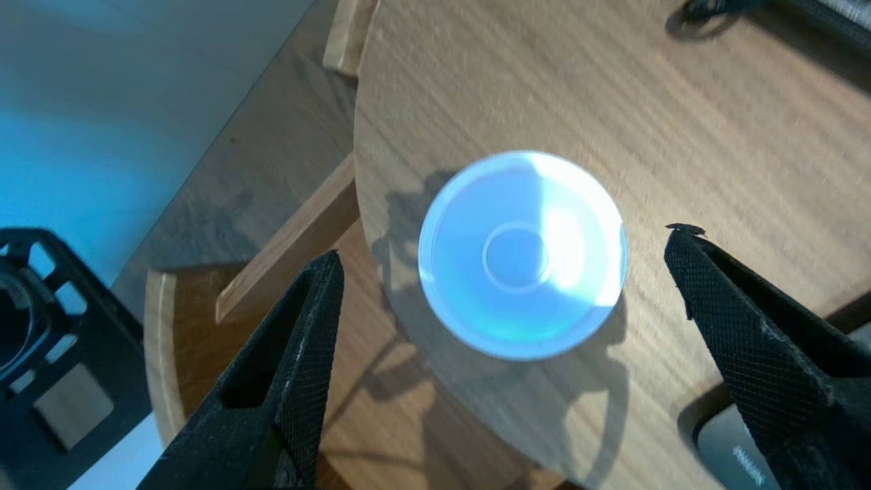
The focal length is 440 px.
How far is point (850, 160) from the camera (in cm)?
18.6
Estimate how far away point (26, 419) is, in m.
0.369
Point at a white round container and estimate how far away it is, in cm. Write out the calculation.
Pixel: (524, 254)
Endpoints: (523, 151), (523, 360)
Size in pixels = 360 - 151 = 209 px
True size ≈ 8.0 cm
Distance = focal length · true size / size in pixels = 440 · 8.0 / 209 = 16.8 cm
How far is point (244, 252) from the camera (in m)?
0.884
